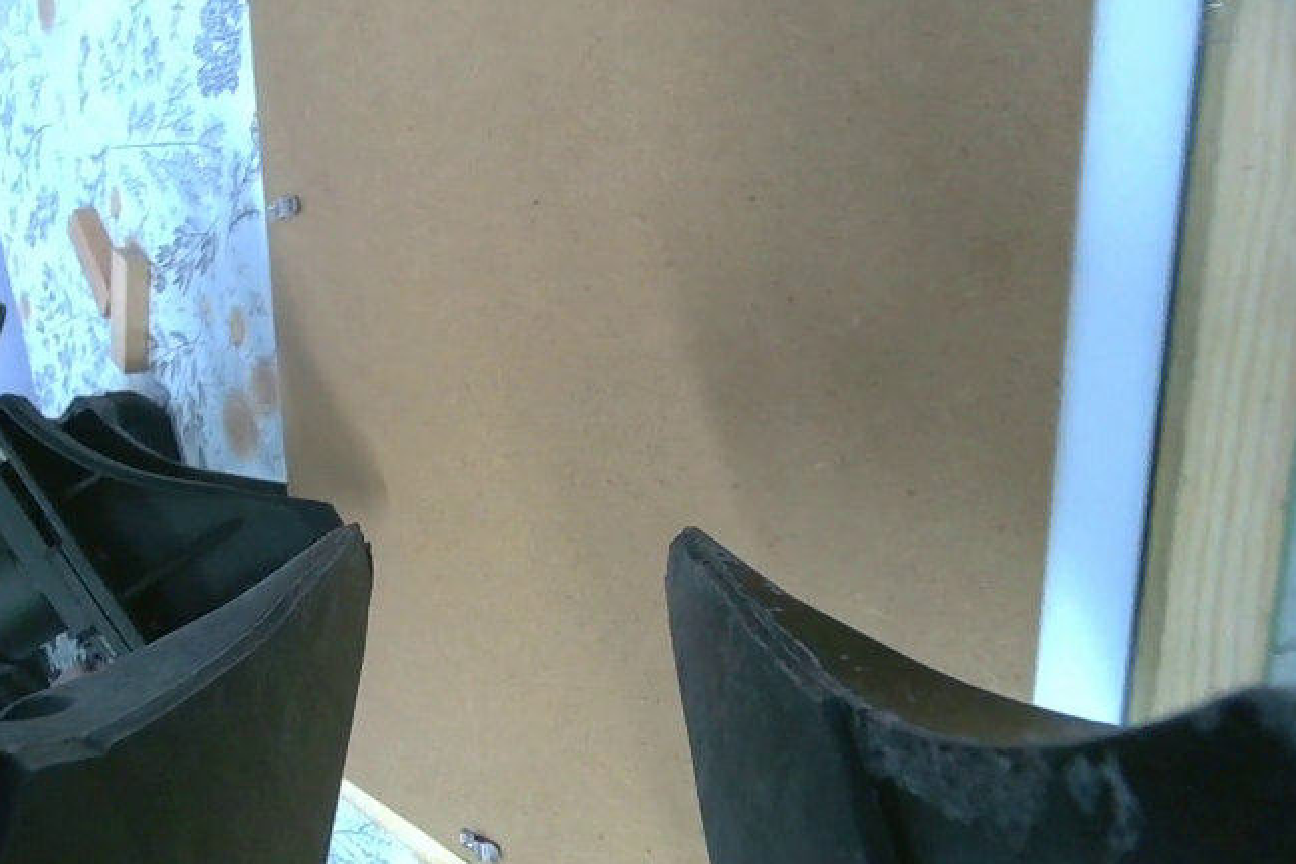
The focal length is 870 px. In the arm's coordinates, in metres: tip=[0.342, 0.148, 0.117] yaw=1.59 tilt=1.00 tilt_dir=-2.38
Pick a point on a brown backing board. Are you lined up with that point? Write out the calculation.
Brown backing board: pixel (670, 256)
Where the gripper would land if it went straight down: (810, 456)
Error right in the picture ≈ -0.043 m
Error up in the picture ≈ 0.050 m
Picture right, in the arm's axes = (cos(yaw), sin(yaw)) = (cos(1.59), sin(1.59)) = (-0.019, 1.000)
Picture up, in the arm's axes = (-sin(yaw), cos(yaw)) = (-1.000, -0.019)
Move = error right · picture right + error up · picture up = -0.043 · (-0.019, 1.000) + 0.050 · (-1.000, -0.019) = (-0.049, -0.044) m
New position = tip + move = (0.342, 0.148) + (-0.049, -0.044) = (0.293, 0.104) m
Distance to move = √((-0.049)² + (-0.044)²) = 0.066 m
Lined up (within 0.02 m)? 0.066 ≥ 0.02, so no
